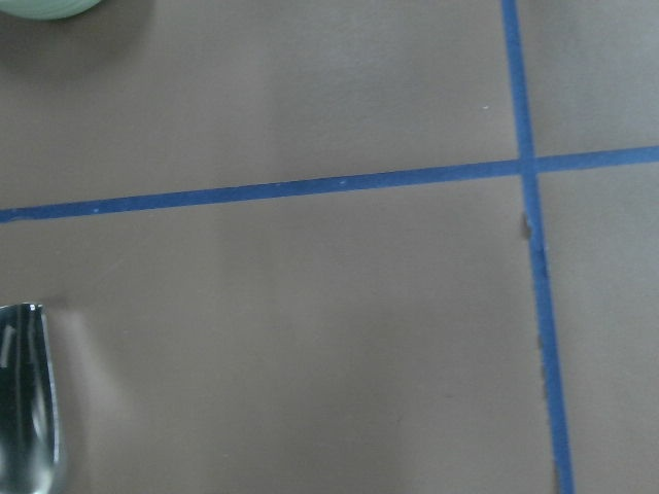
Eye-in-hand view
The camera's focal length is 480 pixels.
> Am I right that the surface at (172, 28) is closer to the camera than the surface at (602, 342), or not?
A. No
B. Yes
A. No
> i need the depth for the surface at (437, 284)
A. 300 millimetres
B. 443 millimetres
A. 300 millimetres
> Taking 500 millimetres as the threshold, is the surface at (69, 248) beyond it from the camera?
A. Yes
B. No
B. No
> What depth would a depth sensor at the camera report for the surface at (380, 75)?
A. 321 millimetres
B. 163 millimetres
A. 321 millimetres
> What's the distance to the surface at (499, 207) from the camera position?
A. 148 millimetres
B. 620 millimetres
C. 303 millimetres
C. 303 millimetres
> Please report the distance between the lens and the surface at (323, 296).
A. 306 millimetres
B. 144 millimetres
A. 306 millimetres
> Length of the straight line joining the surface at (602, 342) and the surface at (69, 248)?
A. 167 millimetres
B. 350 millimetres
B. 350 millimetres
